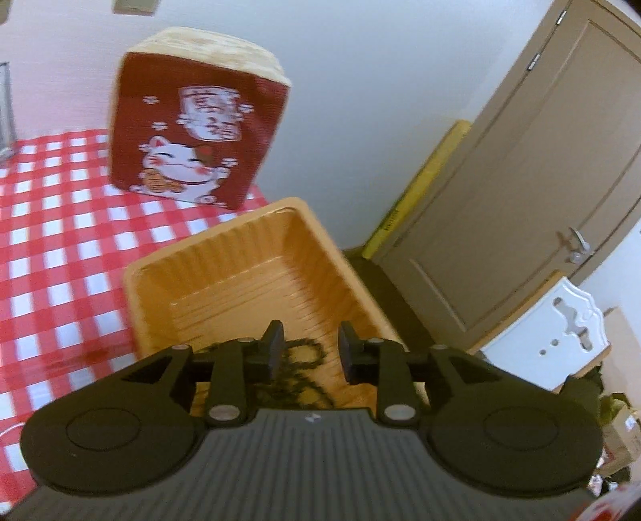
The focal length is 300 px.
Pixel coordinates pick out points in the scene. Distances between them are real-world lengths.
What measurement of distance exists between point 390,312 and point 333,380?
4.630 feet

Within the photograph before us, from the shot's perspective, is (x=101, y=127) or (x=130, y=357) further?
(x=101, y=127)

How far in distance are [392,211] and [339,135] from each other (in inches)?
32.05

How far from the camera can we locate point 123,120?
308 millimetres

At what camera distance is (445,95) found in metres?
1.016

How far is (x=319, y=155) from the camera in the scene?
0.934 metres

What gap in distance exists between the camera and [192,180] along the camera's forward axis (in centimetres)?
40.1

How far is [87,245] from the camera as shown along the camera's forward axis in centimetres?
30.0

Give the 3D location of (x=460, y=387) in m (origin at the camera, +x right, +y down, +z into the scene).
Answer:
(0.038, 0.034, 0.065)

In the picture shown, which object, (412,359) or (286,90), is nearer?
(412,359)

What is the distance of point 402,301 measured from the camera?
172.9 centimetres

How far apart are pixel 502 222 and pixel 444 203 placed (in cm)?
33.5

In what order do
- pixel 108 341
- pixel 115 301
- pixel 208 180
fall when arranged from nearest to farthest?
pixel 108 341 → pixel 115 301 → pixel 208 180

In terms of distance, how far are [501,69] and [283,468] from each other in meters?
1.629

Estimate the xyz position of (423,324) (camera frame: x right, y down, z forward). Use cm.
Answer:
(66.2, 42.0, 166.2)

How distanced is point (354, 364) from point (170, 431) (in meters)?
0.063

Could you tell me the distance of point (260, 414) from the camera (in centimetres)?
6.0

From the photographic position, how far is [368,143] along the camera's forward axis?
3.359ft

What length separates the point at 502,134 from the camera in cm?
112.2

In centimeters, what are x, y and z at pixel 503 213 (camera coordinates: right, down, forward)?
(91.6, -19.5, 120.9)

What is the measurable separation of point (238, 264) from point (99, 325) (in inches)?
6.89

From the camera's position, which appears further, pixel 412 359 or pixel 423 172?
pixel 423 172

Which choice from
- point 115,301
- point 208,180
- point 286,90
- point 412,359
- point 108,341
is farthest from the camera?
point 208,180
